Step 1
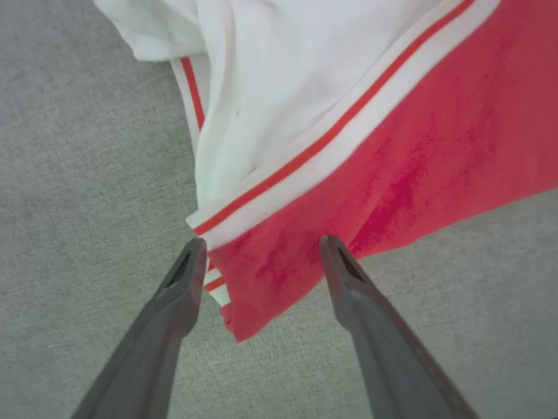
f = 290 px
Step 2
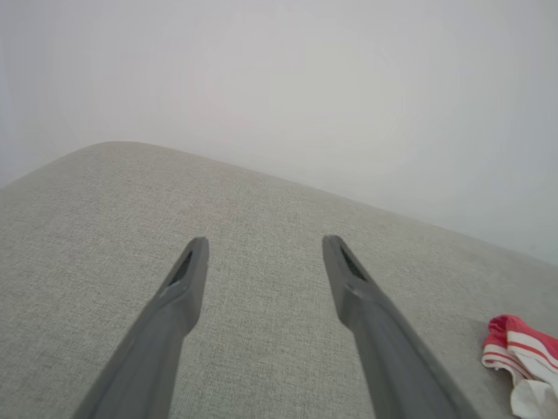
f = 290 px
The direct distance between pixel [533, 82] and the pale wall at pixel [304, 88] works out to 40.1 centimetres.
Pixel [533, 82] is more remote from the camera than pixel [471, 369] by 26.5 centimetres.
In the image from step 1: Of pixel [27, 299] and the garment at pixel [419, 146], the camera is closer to the garment at pixel [419, 146].
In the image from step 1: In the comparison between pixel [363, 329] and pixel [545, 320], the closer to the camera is pixel [363, 329].
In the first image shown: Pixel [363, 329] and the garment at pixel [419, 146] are 9.2 centimetres apart.
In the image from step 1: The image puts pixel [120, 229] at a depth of 14.4 centimetres.
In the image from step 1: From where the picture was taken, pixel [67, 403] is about 16.2 centimetres away.
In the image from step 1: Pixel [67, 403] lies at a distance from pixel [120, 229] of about 11.5 centimetres.
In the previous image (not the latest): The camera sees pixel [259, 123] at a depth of 10.8 centimetres.
